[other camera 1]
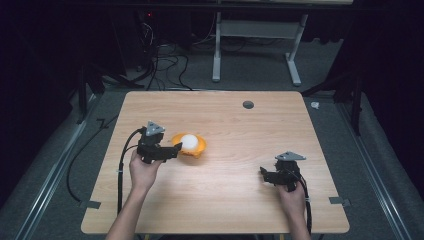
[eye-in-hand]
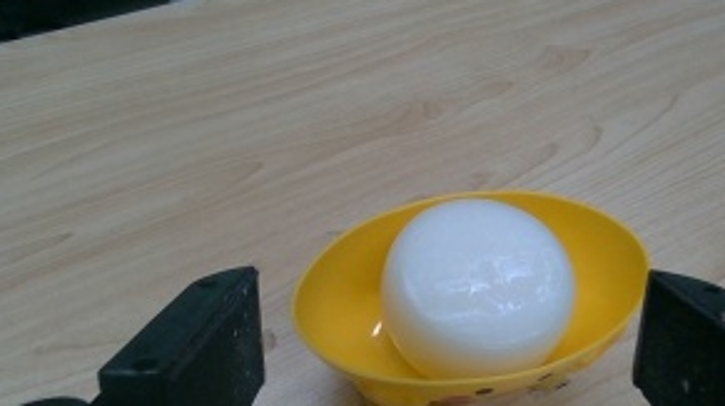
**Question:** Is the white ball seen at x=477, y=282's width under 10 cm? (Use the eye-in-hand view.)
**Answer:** yep

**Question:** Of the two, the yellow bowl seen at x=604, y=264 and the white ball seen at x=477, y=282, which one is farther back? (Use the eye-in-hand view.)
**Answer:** yellow bowl

